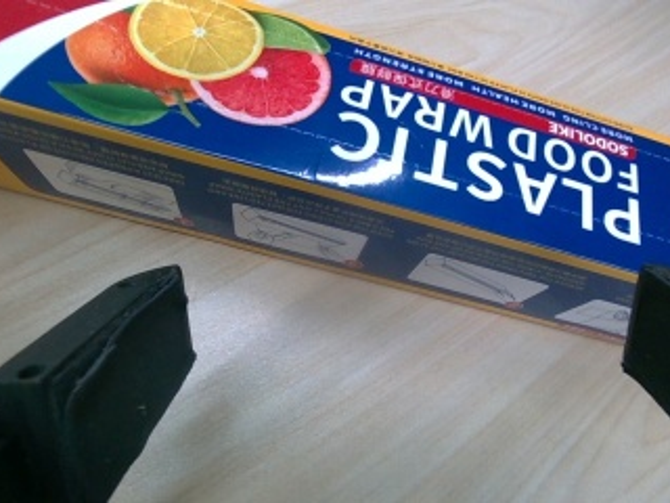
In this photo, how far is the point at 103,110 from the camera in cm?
10.4

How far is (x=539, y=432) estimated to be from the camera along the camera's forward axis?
0.14 metres

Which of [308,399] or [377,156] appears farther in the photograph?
[308,399]

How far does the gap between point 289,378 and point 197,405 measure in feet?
0.09

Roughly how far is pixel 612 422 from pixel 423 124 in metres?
0.12

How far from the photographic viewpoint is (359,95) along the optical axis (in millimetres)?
117

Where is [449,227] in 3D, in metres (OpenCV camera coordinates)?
(0.028, -0.006, 0.110)

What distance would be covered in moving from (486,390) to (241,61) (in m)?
0.12

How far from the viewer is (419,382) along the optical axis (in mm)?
143

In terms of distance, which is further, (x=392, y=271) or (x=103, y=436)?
(x=392, y=271)

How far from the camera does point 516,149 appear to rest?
4.69 inches

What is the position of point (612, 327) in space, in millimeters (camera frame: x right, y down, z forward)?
(94, 26, 147)

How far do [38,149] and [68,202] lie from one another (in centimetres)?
3.0

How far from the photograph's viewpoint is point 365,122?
0.11m

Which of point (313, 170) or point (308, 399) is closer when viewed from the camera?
point (313, 170)

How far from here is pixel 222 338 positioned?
139 millimetres

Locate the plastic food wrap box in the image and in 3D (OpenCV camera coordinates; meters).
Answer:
(442,179), at (0.027, -0.018, 0.112)

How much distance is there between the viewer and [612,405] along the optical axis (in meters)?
0.15
